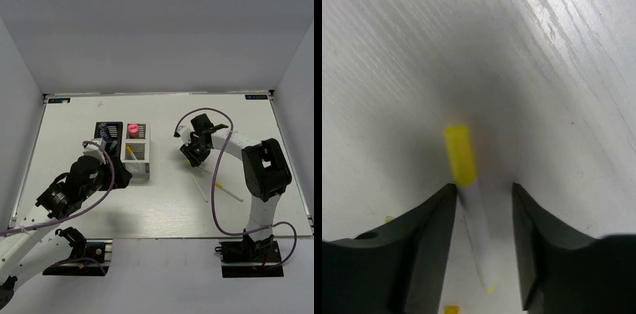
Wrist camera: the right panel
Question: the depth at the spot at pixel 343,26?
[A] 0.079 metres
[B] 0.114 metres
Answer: [B] 0.114 metres

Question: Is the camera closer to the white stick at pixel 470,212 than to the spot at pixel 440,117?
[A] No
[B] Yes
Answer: [A] No

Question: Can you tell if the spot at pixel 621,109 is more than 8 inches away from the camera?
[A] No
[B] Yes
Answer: [A] No

